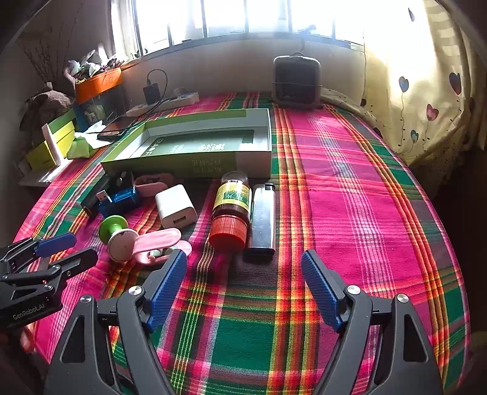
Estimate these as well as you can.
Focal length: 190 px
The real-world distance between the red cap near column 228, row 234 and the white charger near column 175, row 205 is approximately 6 cm.
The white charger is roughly 3 cm across.
